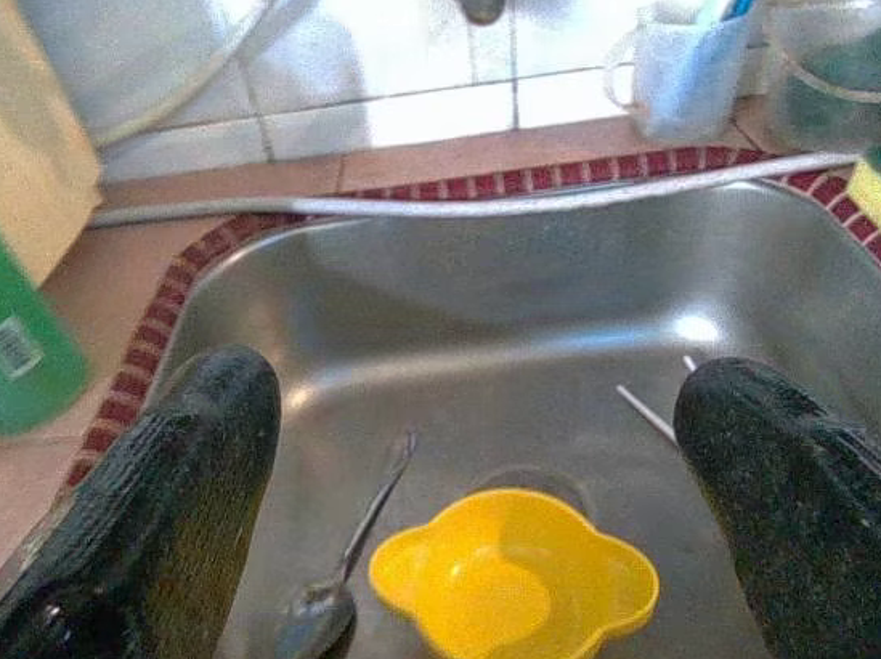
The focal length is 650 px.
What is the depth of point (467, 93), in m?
0.472
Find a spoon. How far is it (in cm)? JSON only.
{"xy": [337, 578], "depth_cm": 40.5}
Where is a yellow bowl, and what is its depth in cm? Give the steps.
Location: (512, 590)
Endpoints: (442, 510), (594, 657)
Size in pixels = √((594 − 442)² + (657 − 510)²) = 211 px
True size ≈ 10.9 cm
Distance = focal length × true size ÷ size in pixels = 650 × 10.9 ÷ 211 = 33.6 cm
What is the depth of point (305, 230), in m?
0.439
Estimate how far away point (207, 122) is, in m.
0.478
